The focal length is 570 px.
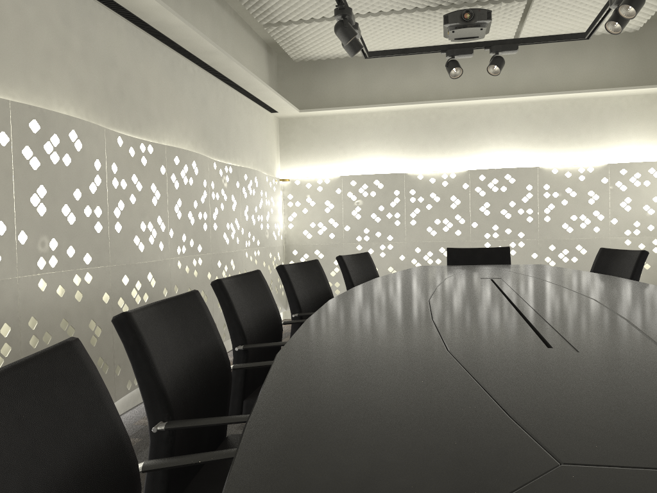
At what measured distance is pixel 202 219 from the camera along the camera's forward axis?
3.74 meters

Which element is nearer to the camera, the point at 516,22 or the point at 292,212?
the point at 516,22

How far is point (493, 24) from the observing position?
4523mm

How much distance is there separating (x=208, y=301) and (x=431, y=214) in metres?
2.41

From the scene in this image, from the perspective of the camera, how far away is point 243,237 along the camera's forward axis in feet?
14.8

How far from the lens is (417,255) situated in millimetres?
5345

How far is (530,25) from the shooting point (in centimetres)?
459

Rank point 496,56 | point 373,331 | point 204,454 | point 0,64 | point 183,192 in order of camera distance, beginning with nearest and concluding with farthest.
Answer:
point 204,454 < point 373,331 < point 0,64 < point 183,192 < point 496,56

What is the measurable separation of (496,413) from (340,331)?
657mm

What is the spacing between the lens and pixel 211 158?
154 inches

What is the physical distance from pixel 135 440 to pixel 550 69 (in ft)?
15.2

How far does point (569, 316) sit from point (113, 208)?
2.10 meters

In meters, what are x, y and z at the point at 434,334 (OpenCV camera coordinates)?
(0.25, 0.20, 1.32)

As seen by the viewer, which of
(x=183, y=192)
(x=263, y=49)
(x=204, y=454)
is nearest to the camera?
(x=204, y=454)

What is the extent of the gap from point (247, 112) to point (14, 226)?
9.72 feet

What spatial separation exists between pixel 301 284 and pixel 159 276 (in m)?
0.97

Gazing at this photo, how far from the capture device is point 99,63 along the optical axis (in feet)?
8.99

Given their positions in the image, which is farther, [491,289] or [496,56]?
[496,56]

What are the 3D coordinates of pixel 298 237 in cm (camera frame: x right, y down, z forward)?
(-29, -9, 556)

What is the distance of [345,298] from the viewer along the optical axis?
6.64 feet

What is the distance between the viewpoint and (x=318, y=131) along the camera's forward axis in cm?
564

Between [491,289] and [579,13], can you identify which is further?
[579,13]

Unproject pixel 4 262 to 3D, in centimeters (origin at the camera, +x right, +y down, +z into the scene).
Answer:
(-116, 6, 204)
